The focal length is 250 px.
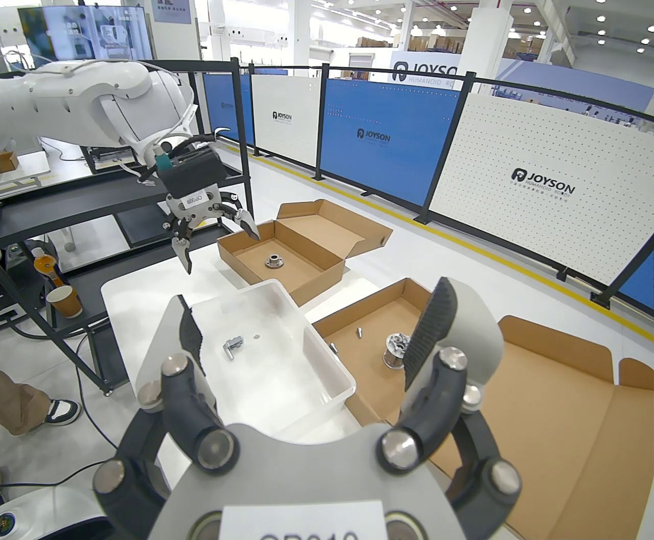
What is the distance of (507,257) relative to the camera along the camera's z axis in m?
1.775

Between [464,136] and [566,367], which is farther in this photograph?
[464,136]

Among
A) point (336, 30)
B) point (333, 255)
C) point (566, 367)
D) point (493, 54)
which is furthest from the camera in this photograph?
point (336, 30)

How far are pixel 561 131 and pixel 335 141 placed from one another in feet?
5.797

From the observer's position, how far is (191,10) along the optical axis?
2369 millimetres

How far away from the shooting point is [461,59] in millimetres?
2304

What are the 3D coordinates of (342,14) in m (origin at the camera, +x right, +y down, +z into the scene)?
(0.386, -4.248, 3.769)

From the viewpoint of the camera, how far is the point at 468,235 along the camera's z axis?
6.608ft

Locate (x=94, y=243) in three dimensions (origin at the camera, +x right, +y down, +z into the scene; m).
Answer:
(-1.456, -0.170, 1.542)

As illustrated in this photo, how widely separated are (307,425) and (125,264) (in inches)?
37.24

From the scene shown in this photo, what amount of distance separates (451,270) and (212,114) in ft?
12.669

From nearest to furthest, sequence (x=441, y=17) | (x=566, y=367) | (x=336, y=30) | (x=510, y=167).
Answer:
(x=566, y=367), (x=510, y=167), (x=441, y=17), (x=336, y=30)

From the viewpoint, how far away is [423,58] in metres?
2.653

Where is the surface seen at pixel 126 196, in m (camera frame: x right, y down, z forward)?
(-0.555, -0.210, 0.689)

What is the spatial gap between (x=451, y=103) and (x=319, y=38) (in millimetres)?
3633

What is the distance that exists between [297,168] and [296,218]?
2451 millimetres

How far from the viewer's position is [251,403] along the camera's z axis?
1.382 feet

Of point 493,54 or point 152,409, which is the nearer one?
point 152,409

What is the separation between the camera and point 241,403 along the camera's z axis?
42.0cm

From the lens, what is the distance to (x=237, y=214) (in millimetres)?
400

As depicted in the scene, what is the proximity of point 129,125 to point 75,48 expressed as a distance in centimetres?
379.3

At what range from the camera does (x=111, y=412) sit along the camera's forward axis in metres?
0.863

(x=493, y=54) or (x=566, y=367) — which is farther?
(x=493, y=54)
